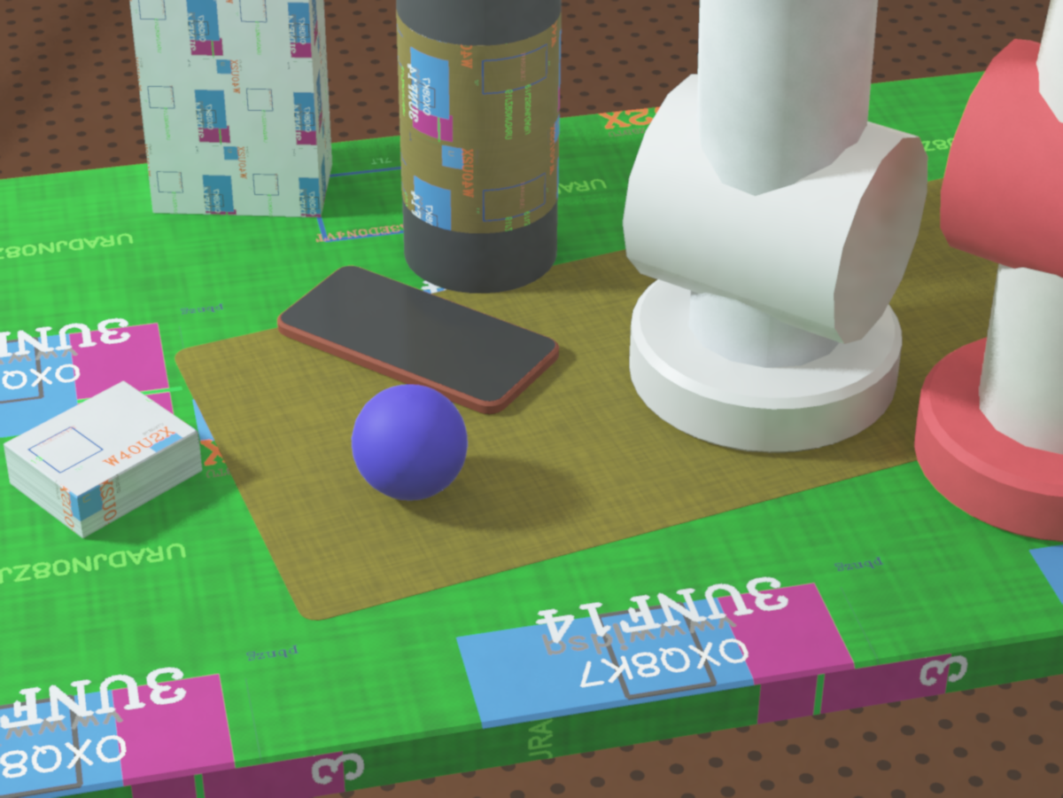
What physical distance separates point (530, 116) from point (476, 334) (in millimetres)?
120

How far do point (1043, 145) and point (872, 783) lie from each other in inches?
52.79

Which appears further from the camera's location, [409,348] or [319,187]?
[319,187]

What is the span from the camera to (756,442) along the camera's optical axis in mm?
1145

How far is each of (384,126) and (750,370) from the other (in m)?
2.189

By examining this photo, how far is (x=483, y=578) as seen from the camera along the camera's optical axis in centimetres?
107.5

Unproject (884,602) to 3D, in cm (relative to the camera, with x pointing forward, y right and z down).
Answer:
(106.4, 16.6, 9.6)

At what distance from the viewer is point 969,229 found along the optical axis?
1.048 meters

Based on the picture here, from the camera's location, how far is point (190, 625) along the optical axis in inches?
41.23

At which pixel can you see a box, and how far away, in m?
(103, 458), 1.103 m

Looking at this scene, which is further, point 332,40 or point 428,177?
point 332,40

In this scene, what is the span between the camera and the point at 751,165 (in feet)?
3.553

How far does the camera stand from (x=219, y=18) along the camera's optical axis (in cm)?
125.2

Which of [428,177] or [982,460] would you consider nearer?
[982,460]

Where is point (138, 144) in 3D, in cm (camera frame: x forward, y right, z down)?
(323.5, -56.1, -36.3)

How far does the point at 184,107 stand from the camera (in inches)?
50.68

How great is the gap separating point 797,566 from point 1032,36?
260.1 cm

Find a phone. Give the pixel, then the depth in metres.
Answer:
(419, 339), 1.217 metres

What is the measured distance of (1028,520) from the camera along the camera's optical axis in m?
1.091
